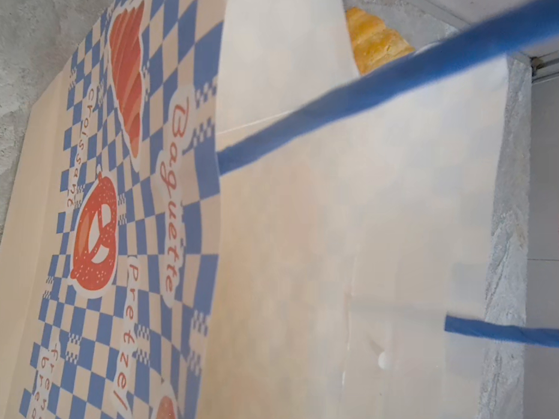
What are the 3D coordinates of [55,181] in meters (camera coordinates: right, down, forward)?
(-0.119, -0.014, 0.193)

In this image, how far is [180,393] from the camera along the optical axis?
0.083 metres

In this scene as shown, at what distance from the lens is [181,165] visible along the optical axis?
0.095 metres

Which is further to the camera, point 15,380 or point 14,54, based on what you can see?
point 14,54

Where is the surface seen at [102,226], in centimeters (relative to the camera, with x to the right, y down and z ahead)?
(-6.4, 0.6, 13.6)

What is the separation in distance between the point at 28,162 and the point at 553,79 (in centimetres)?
89.6

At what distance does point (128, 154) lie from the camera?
0.408ft

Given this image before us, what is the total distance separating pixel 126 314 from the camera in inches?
4.38

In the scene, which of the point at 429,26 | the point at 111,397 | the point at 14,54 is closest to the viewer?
the point at 111,397

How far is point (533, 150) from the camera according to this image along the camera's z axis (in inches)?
32.31

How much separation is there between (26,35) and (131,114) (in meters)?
0.249

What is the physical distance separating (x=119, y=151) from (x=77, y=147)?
0.059 m

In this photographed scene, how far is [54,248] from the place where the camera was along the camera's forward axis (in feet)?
0.572

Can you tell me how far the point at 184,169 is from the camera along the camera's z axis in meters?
0.094

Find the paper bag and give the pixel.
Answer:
[334, 243]

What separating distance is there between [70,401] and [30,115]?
23.4cm

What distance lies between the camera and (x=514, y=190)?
75.0cm

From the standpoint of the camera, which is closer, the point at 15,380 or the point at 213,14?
the point at 213,14
